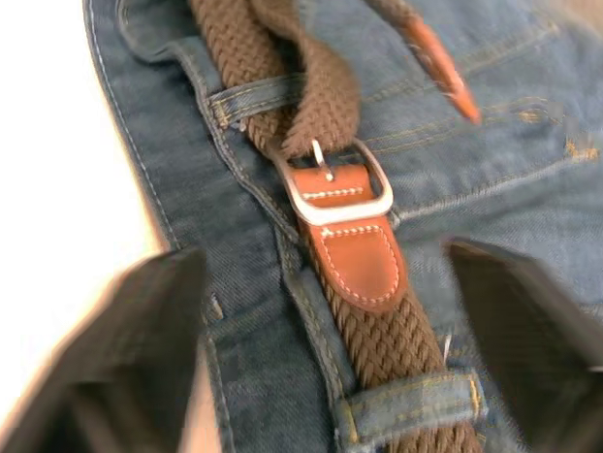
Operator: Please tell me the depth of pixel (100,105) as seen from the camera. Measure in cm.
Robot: Estimated at 16.7 cm.
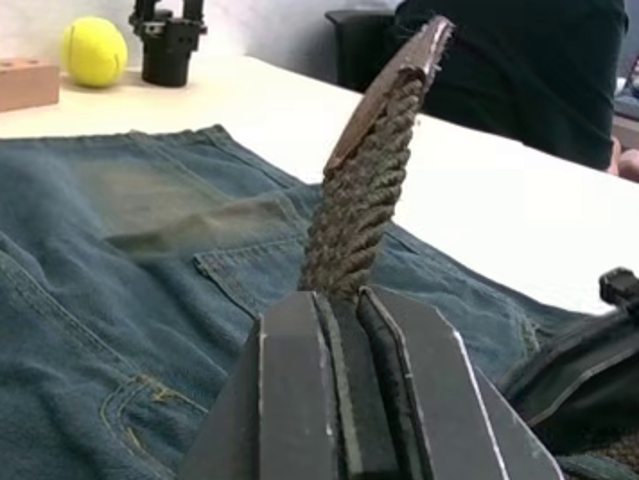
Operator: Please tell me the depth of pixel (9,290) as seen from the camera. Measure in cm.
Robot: Estimated at 30.8 cm.
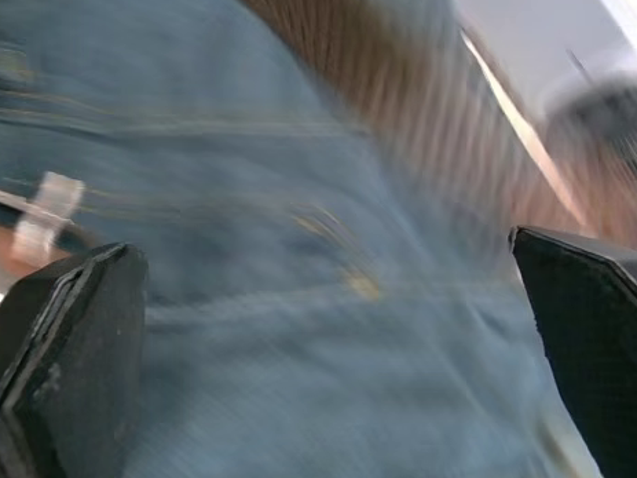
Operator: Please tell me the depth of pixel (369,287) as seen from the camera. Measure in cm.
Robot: Estimated at 23.1 cm.
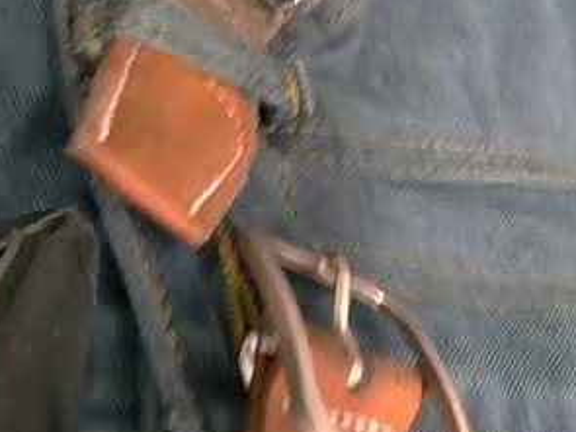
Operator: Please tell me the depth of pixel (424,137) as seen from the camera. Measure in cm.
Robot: Estimated at 19.3 cm.
